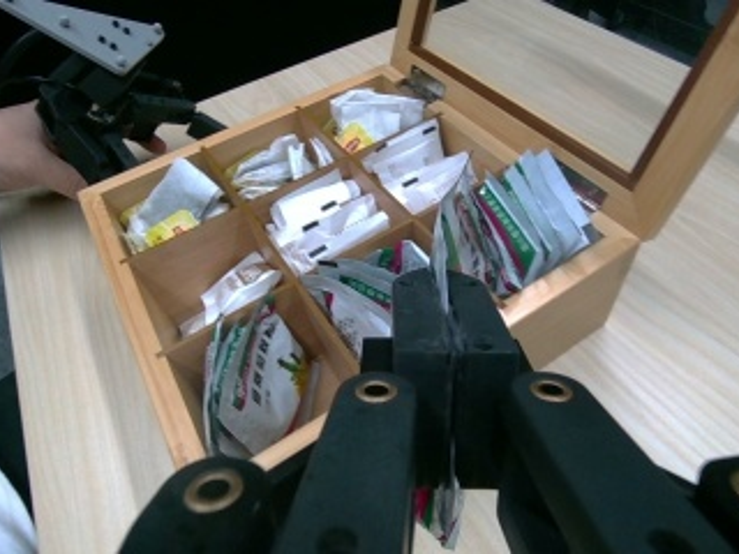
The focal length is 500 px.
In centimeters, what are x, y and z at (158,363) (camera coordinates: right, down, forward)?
(-9.4, 3.9, 22.7)

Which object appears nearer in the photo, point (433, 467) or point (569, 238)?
point (433, 467)

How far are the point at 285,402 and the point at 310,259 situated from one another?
0.233ft

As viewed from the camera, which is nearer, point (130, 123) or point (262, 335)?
point (262, 335)

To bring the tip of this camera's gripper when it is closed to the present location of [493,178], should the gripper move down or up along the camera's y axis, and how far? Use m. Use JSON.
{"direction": "up", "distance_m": 0.059}

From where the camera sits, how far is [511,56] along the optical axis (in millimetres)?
313

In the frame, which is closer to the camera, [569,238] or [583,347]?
[569,238]

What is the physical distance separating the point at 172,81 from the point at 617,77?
0.34m

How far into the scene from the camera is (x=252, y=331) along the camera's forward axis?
232 mm

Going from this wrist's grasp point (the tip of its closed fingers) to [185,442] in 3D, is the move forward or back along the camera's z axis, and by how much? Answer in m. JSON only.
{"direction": "forward", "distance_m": 0.090}

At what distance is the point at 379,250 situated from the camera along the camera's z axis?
25.0 centimetres

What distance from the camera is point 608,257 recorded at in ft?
0.77

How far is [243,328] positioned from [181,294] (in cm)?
9.2

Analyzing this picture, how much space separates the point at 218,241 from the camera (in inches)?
11.57

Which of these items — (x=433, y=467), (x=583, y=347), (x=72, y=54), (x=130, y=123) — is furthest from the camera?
(x=130, y=123)

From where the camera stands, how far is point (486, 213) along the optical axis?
0.26m

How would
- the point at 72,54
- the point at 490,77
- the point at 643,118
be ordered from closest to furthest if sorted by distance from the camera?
the point at 643,118 → the point at 490,77 → the point at 72,54

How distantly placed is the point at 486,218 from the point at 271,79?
1.227 feet

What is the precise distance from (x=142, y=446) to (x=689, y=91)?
1.066 ft

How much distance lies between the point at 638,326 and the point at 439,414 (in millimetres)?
261

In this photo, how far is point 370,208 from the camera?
296 millimetres

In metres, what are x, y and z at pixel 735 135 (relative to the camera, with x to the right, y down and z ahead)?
(0.300, -0.116, 0.396)

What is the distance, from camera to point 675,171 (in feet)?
0.73

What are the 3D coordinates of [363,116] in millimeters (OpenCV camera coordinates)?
(-4, -109, 341)

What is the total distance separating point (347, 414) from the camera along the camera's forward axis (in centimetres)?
6.6

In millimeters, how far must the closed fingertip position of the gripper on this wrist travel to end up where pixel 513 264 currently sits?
135

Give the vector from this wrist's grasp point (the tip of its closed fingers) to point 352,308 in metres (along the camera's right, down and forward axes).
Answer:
(-0.021, 0.009, 0.132)
